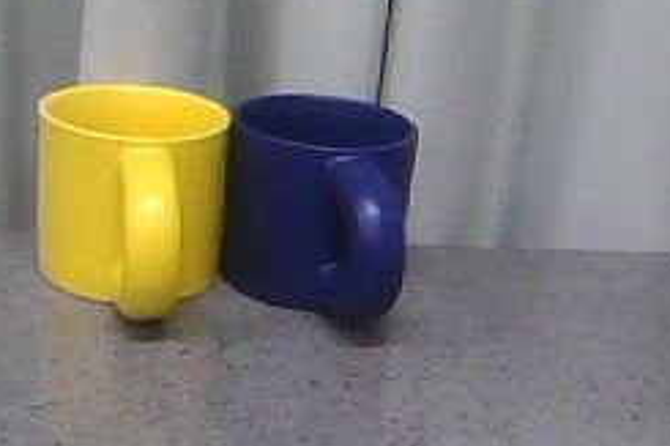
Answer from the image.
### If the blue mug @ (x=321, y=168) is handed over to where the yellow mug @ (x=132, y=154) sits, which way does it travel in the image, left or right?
Left.

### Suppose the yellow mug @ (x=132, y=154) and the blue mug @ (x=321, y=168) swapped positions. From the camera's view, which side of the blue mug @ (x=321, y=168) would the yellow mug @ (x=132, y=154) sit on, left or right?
Right.

